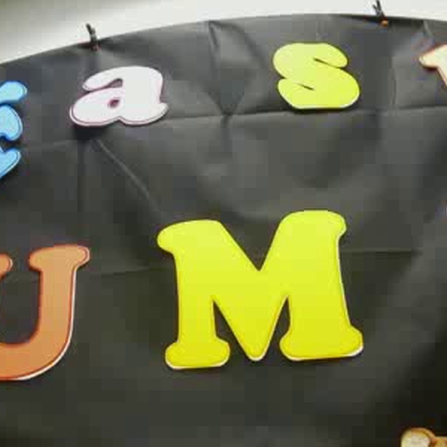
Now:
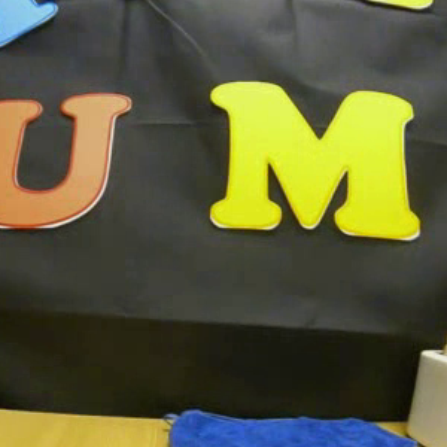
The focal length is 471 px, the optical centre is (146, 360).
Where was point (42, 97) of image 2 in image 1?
[11, 251]
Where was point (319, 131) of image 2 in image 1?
[258, 262]
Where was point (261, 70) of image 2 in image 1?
[202, 206]
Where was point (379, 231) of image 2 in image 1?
[323, 352]
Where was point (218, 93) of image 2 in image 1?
[164, 236]
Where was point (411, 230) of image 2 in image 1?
[354, 345]
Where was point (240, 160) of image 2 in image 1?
[188, 302]
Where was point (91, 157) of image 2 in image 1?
[57, 309]
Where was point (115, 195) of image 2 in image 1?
[80, 345]
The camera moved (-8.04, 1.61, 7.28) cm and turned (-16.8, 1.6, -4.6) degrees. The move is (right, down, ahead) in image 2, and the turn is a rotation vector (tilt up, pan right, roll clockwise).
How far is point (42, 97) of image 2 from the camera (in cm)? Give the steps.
In image 1: (11, 251)
Lens distortion: too large to triangulate
Estimated depth ≈ 72.1 cm
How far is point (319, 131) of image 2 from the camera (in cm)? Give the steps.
In image 1: (258, 262)
Lens distortion: too large to triangulate
Estimated depth ≈ 64.6 cm
